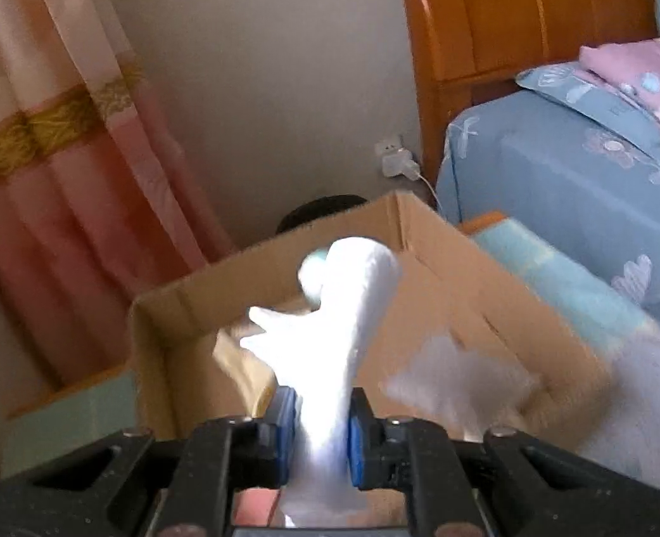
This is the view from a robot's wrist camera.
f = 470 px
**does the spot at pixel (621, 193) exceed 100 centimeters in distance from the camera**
no

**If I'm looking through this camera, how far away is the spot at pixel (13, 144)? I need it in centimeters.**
That's 48.5 centimeters.

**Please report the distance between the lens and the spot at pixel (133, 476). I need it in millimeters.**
It's 73 millimeters away.

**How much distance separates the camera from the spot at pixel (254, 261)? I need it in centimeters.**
I'd estimate 39.0 centimeters.

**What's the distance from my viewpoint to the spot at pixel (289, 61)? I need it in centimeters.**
I'd estimate 101.4 centimeters.

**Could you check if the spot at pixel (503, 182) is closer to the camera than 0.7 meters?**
no

